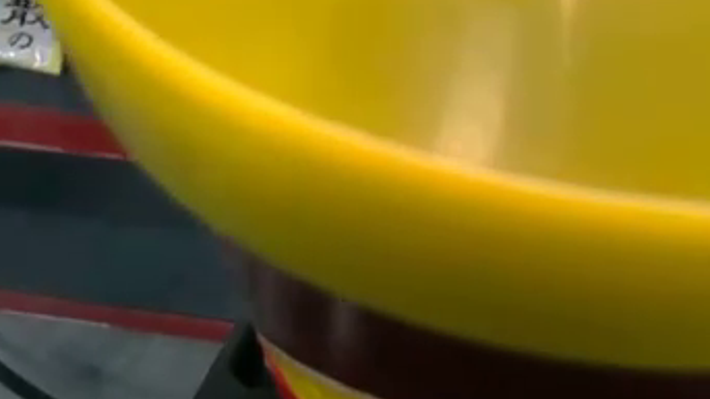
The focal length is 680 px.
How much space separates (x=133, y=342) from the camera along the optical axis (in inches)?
41.92

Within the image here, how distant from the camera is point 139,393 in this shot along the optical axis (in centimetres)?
103.1

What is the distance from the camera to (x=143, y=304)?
38.26 inches

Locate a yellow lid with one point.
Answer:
[593,67]

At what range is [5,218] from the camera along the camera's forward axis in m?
1.045

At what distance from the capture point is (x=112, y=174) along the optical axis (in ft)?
3.465

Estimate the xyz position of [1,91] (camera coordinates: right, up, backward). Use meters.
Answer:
(-0.314, 0.096, -0.650)

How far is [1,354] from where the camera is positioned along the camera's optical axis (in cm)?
107.1

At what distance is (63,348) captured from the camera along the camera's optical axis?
1.069 m

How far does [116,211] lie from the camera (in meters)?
1.036
